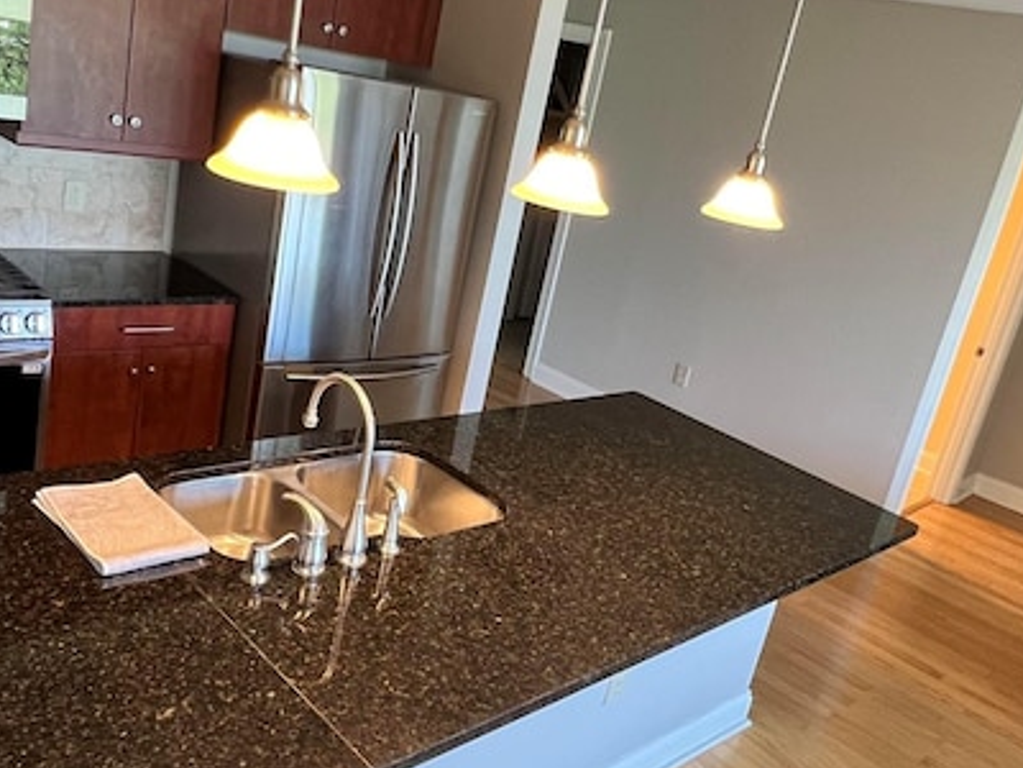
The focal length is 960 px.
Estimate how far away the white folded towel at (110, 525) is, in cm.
167.9
